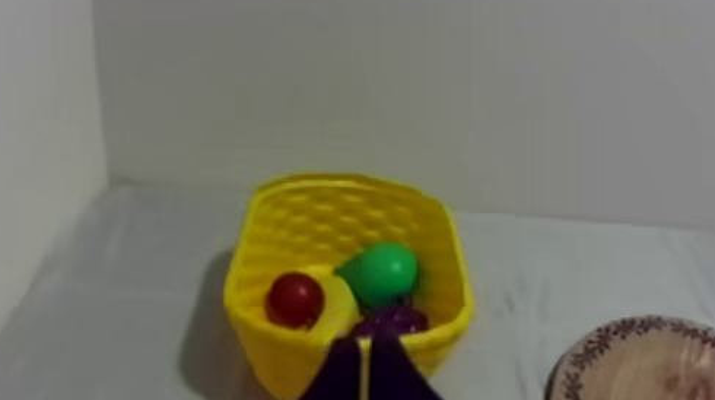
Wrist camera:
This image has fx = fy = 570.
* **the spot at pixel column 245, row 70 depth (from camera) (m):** 0.652
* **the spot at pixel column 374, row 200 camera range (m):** 0.563
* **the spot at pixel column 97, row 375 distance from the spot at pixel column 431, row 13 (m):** 0.511
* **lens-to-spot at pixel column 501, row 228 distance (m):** 0.694
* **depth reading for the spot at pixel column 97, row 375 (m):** 0.434
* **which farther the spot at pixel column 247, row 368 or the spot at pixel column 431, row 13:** spot at pixel column 431, row 13
